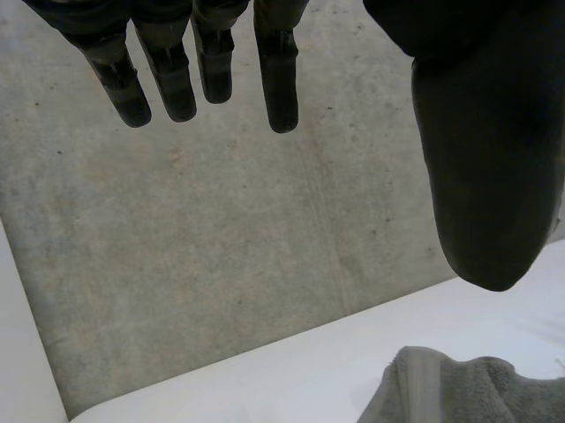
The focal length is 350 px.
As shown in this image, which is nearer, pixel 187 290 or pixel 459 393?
pixel 459 393

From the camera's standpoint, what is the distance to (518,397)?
1.098 feet

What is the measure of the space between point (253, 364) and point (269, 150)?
40.7cm

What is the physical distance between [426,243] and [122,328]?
640mm

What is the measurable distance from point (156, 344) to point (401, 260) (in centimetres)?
52.3

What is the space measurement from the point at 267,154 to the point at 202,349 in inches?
15.88

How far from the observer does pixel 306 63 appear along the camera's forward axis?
698 mm

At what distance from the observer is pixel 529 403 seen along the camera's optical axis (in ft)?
1.08

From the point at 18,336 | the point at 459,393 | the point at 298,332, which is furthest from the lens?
the point at 298,332

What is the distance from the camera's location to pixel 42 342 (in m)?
0.62

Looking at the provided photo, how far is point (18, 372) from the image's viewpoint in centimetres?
53.8

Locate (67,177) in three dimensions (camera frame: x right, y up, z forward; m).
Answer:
(-0.394, 0.068, 0.628)

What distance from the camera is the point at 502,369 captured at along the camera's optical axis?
35.1 cm

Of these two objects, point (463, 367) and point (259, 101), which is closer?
point (463, 367)

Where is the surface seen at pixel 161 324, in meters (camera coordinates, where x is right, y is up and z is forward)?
(-0.232, -0.212, 0.661)

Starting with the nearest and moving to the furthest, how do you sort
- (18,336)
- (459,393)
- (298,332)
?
(459,393) → (18,336) → (298,332)

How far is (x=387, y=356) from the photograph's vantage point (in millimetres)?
530

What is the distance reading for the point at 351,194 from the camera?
2.358 ft

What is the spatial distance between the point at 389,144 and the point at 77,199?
62.3 centimetres

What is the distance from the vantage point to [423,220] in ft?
2.45

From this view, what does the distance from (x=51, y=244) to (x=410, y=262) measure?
2.321 ft

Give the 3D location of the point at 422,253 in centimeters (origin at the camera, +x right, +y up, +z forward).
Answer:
(30.0, -8.4, 74.7)
